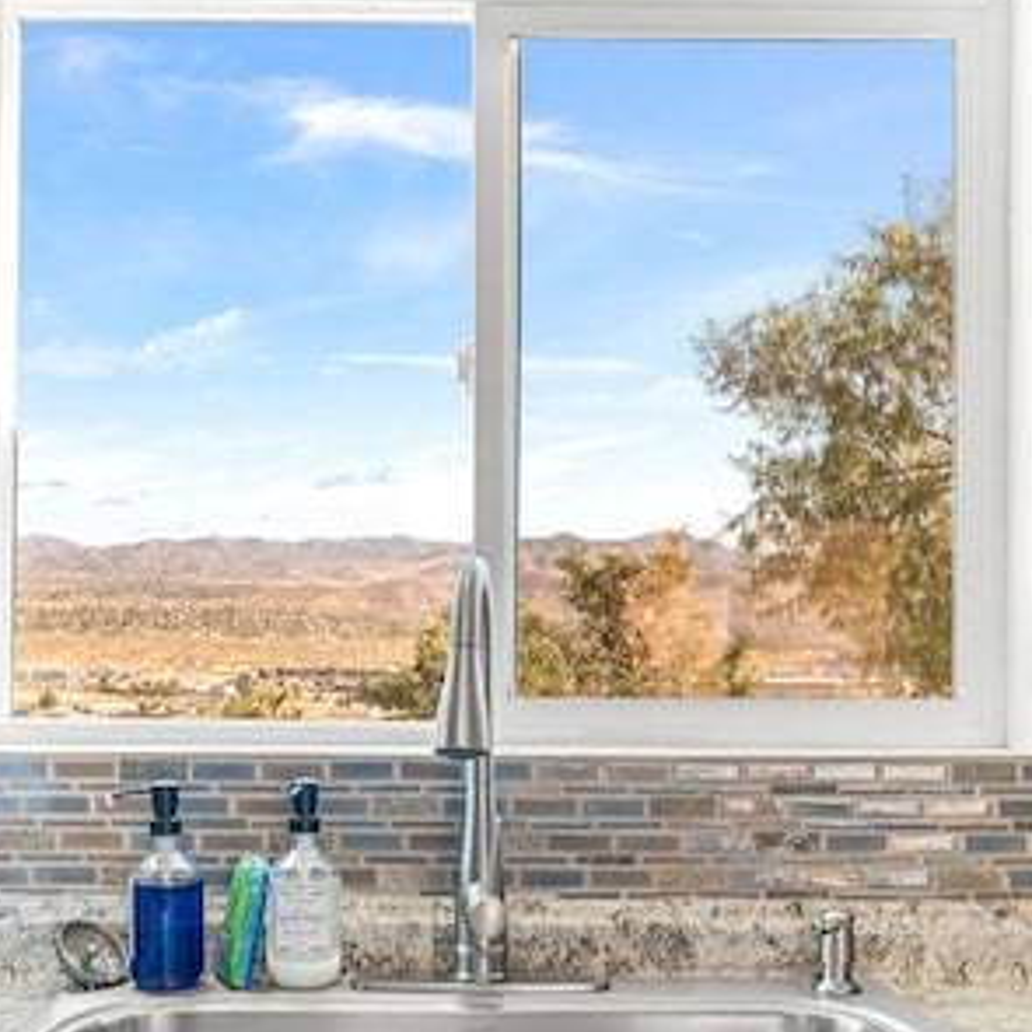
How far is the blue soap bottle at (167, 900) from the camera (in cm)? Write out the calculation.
Edge pixels: (167, 780), (167, 993)
Real size: about 21.5 cm
Size in pixels = 993 - 780 = 213 px
Focal length: about 1420 px
Depth = focal length * real size / size in pixels = 1420 * 21.5 / 213 = 143.3 cm
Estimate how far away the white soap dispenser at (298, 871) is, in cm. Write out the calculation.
Edge pixels: (303, 779), (303, 991)
Real size: about 21.8 cm
Size in pixels = 991 - 779 = 212 px
Depth = focal length * real size / size in pixels = 1420 * 21.8 / 212 = 146.0 cm
